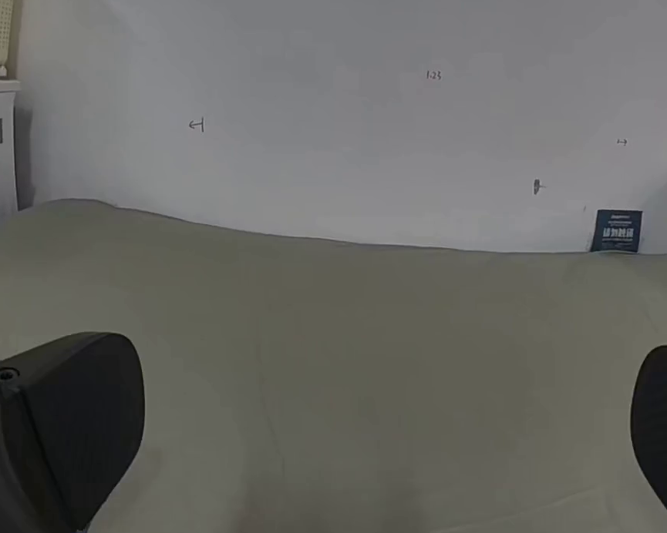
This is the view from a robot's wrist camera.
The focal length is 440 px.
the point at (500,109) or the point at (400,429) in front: the point at (400,429)
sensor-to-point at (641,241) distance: 1.183 m
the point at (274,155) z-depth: 1.156 m
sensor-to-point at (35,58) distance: 1.100 m
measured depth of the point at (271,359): 0.645 m
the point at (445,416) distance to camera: 0.543 m
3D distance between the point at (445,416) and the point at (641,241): 1.081 m
